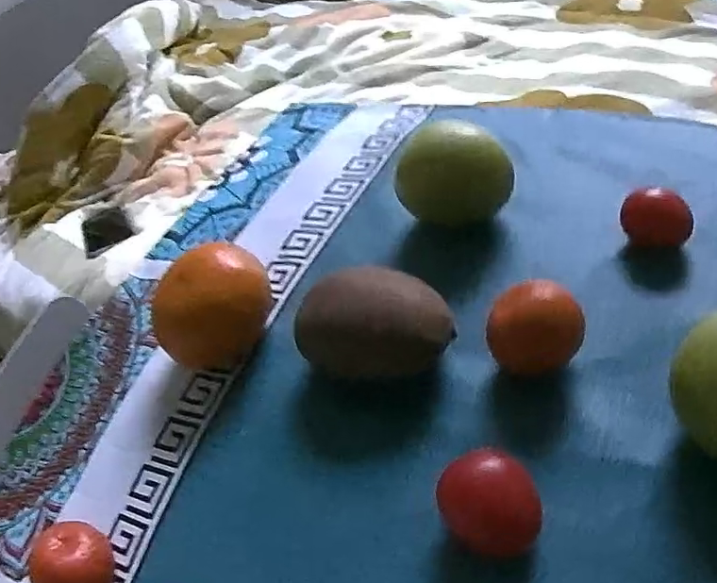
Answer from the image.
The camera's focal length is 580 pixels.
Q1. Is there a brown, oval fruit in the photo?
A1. Yes, there is a brown, oval fruit near the middle.

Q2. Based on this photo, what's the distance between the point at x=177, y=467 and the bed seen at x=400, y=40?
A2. A straight line from the point at x=177, y=467 to the bed seen at x=400, y=40 would be 961 millimeters long.

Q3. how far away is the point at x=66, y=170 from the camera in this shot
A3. The point at x=66, y=170 lies at roughly 950 millimeters from the camera.

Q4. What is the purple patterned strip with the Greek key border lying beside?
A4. The strip with the Greek key border is white, not purple, and it runs alongside the dark teal surface.

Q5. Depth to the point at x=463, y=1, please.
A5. Relative to the camera, the point at x=463, y=1 sits at a depth of 1118 millimeters.

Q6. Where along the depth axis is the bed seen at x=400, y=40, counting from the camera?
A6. In this image, the depth of the bed seen at x=400, y=40 is roughly 1014 millimeters.

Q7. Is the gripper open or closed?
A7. Can't tell from this view.

